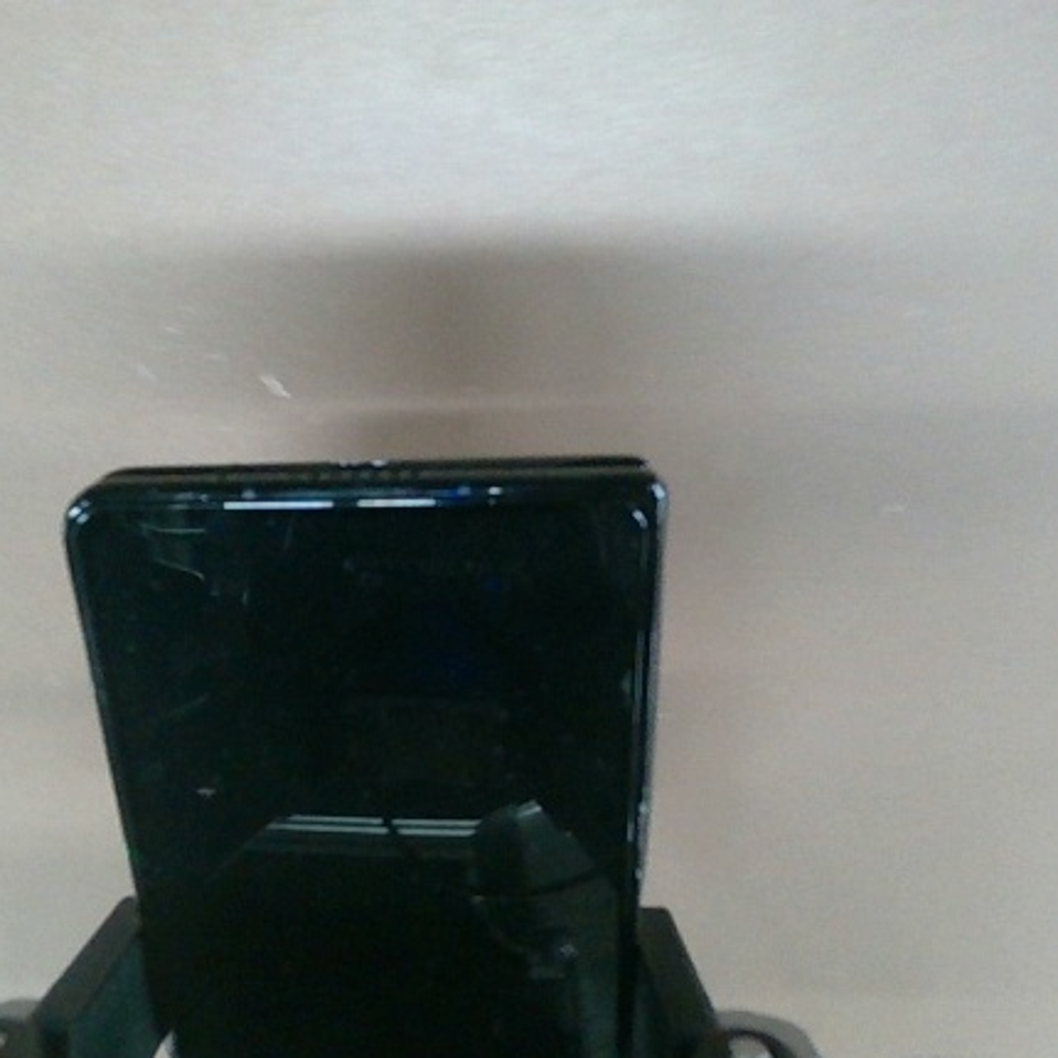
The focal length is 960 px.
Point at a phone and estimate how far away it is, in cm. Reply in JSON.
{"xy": [375, 670], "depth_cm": 11.7}
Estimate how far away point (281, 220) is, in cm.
19.2
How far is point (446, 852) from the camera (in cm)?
12.6
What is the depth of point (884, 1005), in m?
0.26
